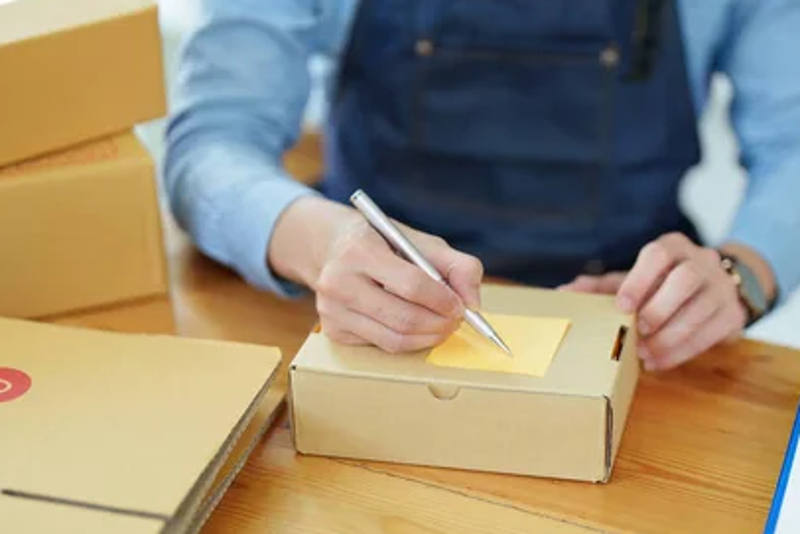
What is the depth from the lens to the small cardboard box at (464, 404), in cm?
84.5
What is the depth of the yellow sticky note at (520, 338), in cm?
87.0
